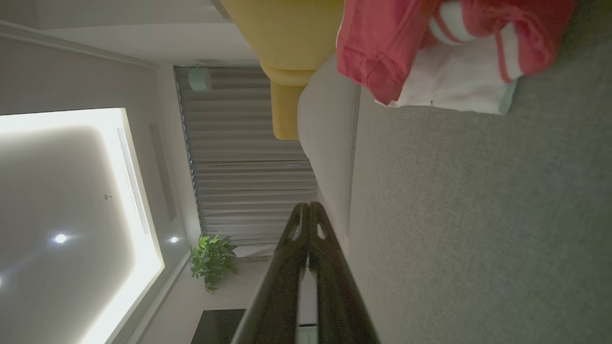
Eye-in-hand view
How far does the garment located at (433,49) lie from the point of view of this shot?
1) 0.5 feet
2) 0.3 feet
3) 0.8 feet
1
How far back from the lens is pixel (384,120)?
1) 0.9 feet
2) 2.7 feet
3) 1.5 feet
1
What's the camera's distance to pixel (188,47)?
1) 0.9 feet
2) 1.8 feet
3) 7.2 feet
4) 3.6 feet
3
What is the distance between the camera and pixel (130,249)?
1) 9.7 feet
2) 20.6 feet
1
